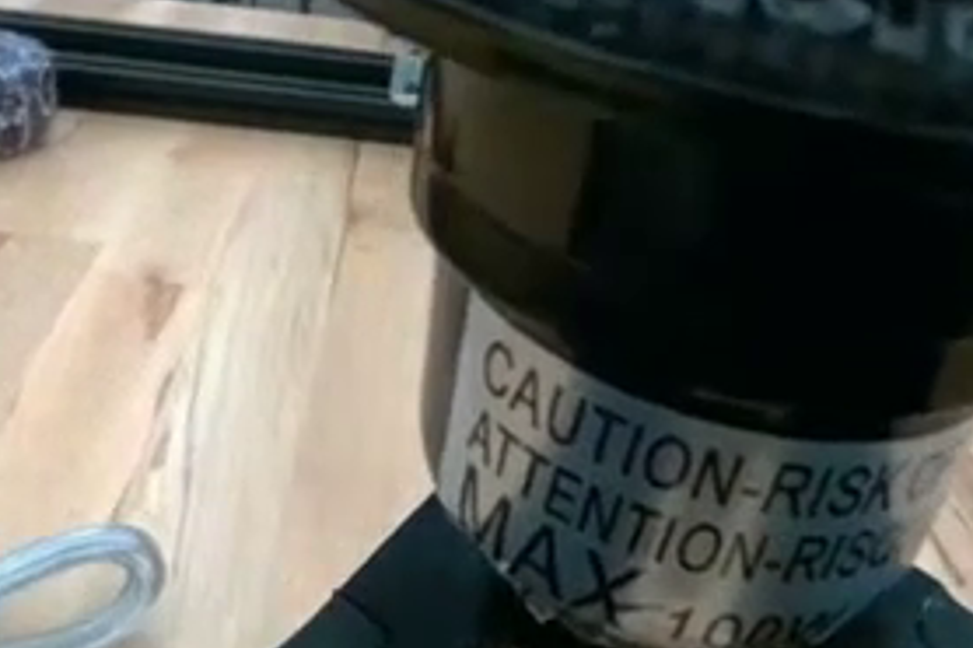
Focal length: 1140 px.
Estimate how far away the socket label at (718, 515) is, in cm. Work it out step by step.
Physical size ≈ 3.0 cm
Endpoints: (447, 445), (907, 565)
Size in pixels = √((907 - 447)² + (565 - 445)²) = 475 px
Distance = focal length · physical size / size in pixels = 1140 · 3.0 / 475 = 7.2 cm
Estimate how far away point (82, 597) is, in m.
0.247
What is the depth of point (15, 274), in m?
0.339
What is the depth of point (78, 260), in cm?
35.2
